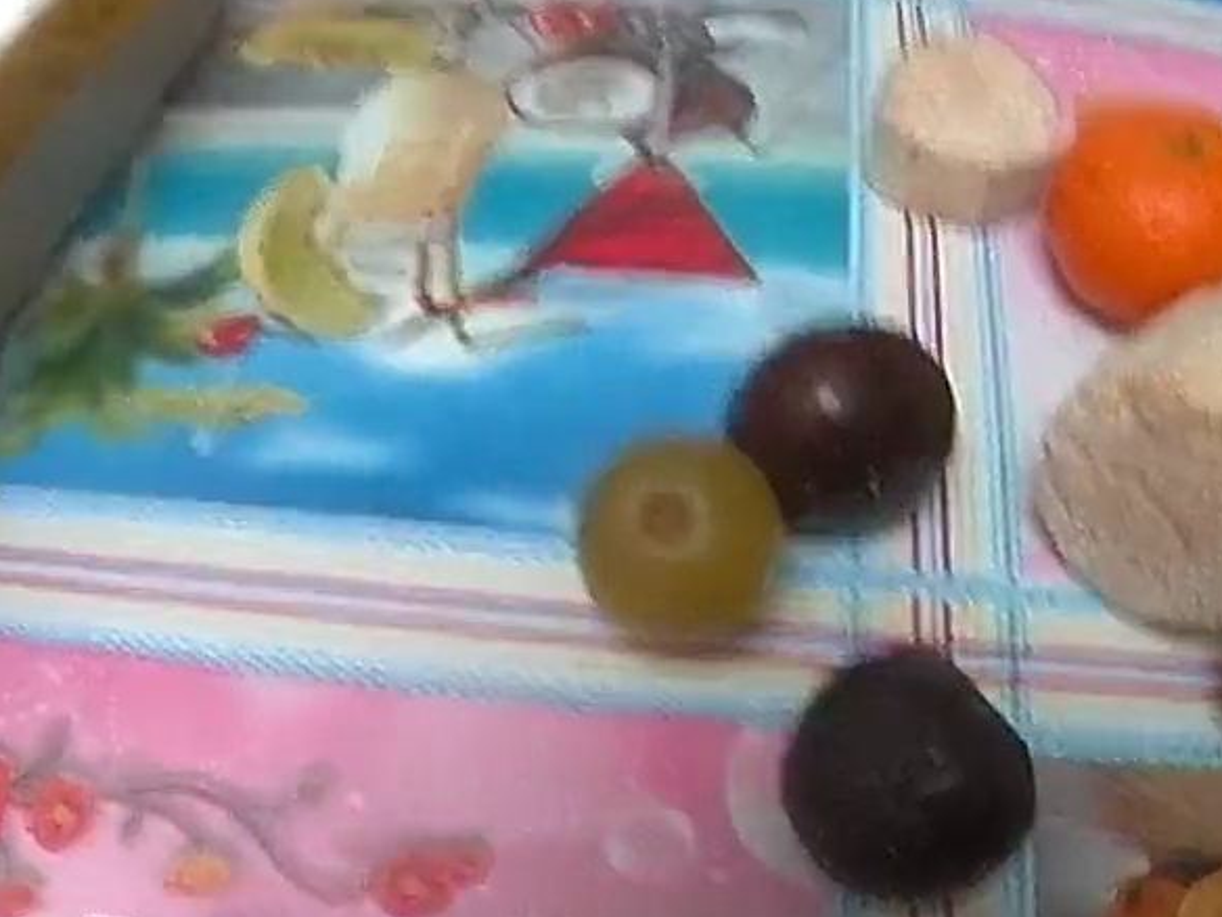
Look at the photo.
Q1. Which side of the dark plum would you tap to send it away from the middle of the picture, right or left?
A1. left

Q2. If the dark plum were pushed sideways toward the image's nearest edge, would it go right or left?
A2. right

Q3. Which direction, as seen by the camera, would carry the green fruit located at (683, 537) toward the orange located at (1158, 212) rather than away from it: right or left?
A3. right

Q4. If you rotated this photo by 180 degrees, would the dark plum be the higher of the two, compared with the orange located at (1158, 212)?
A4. yes

